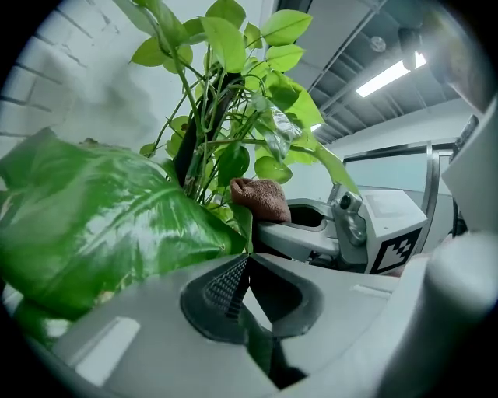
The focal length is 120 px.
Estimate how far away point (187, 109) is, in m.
0.510
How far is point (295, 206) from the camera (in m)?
0.162
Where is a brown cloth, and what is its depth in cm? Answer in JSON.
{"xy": [263, 197], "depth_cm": 11.3}
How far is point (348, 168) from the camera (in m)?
2.311
